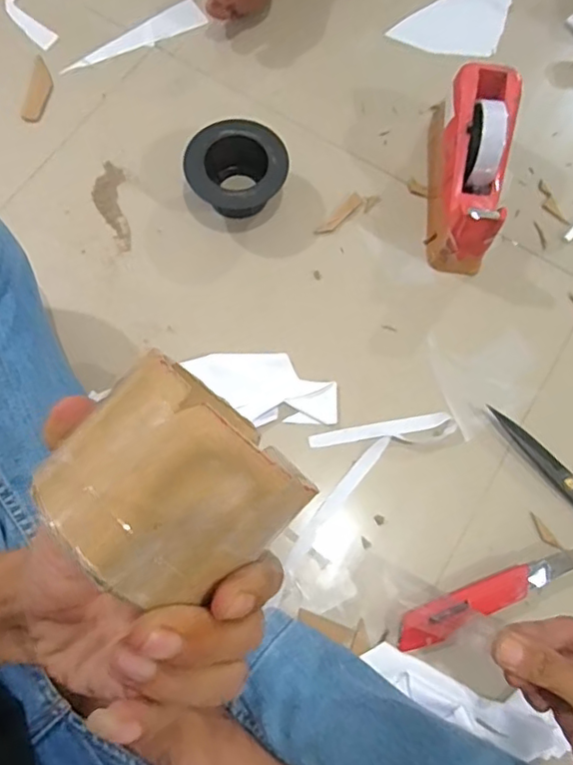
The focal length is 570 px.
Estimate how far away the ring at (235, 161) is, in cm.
61.6
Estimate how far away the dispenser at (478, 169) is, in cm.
60.4
